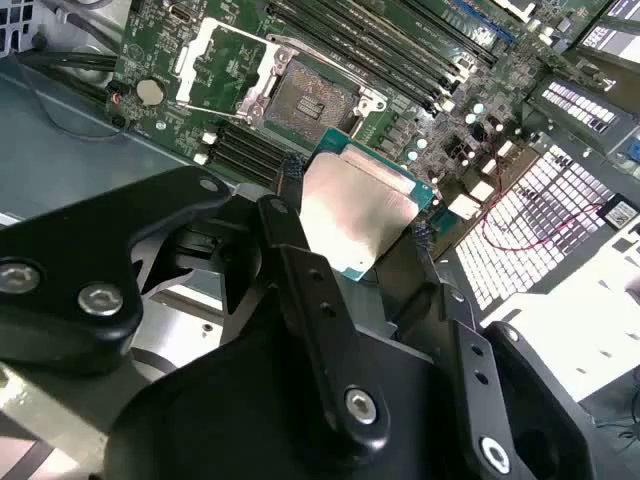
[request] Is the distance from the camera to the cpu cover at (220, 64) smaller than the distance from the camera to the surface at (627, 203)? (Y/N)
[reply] N
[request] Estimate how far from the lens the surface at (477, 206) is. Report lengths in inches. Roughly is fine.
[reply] Relative to the camera, the surface at (477, 206) sits at a depth of 13in.
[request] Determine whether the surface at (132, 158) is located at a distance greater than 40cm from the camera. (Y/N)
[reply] N
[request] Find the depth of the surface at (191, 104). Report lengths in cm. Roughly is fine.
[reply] Along the camera's viewing axis, the surface at (191, 104) is 31cm out.
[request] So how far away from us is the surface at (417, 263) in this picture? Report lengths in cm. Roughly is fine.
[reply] From the lens, the surface at (417, 263) is about 14cm away.
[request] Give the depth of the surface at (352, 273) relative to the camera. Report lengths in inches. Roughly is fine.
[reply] Looking through the camera, the surface at (352, 273) is about 6in away.
